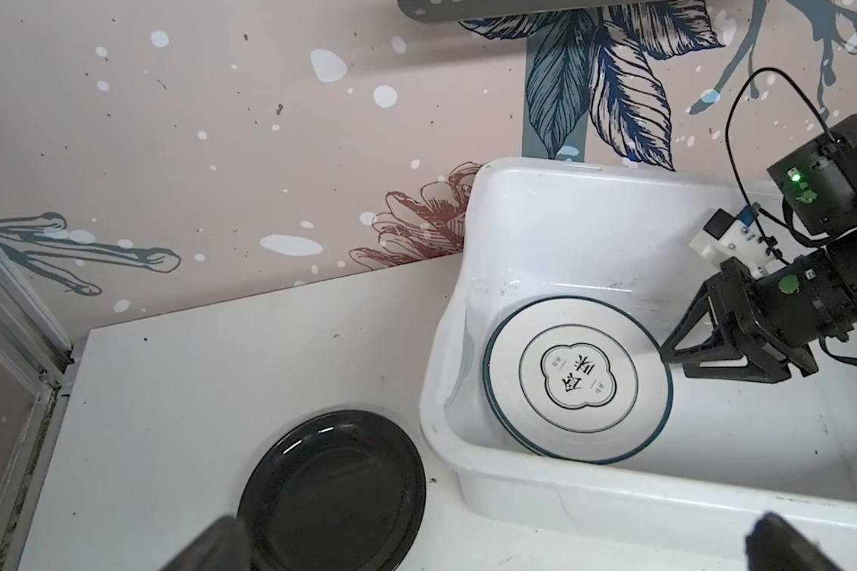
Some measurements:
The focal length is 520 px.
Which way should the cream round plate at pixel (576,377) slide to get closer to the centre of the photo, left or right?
Left.
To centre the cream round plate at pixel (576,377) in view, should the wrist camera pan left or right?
Right.
